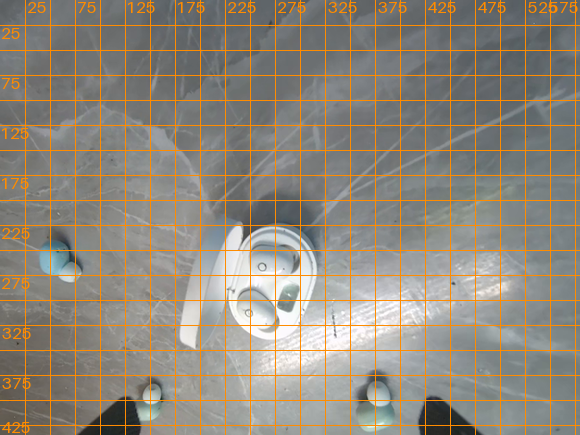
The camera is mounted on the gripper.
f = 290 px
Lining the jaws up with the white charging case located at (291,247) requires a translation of 0.008 m right and 0.027 m up.
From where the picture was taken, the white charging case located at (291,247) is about 0.135 m away.
